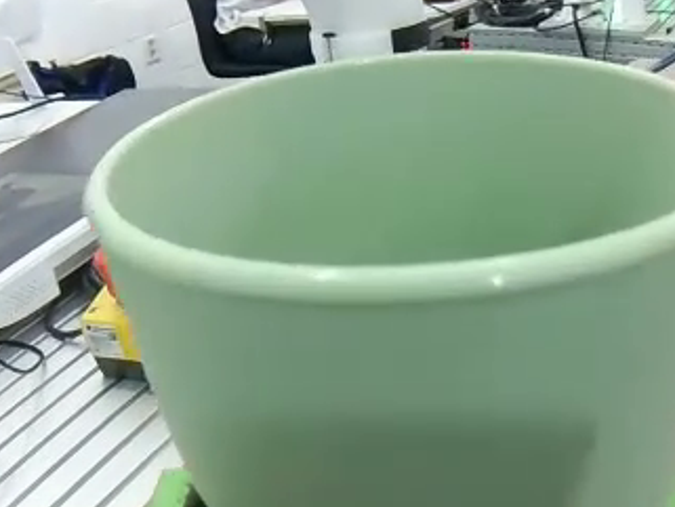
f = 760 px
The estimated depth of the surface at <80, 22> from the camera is 269 cm.
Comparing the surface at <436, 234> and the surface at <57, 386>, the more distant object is the surface at <57, 386>.
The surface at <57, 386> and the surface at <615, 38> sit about 140 cm from each other.
